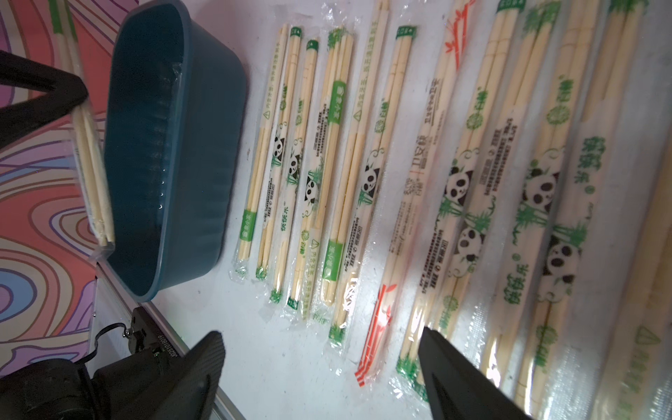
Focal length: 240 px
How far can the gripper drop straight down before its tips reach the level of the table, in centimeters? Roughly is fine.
I'd estimate 7 cm.
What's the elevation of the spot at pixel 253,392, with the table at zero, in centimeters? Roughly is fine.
It's 0 cm up.
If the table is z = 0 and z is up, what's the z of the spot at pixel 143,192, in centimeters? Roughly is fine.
Its height is 2 cm.
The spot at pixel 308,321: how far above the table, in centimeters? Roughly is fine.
Its height is 0 cm.
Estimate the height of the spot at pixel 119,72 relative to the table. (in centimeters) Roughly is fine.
Its height is 6 cm.
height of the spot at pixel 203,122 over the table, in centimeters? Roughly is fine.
Its height is 4 cm.
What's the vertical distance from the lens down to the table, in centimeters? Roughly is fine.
The camera is at 15 cm.
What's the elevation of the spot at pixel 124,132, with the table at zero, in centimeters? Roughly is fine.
Its height is 4 cm.
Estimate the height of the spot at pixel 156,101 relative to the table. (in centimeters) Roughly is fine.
It's 2 cm up.
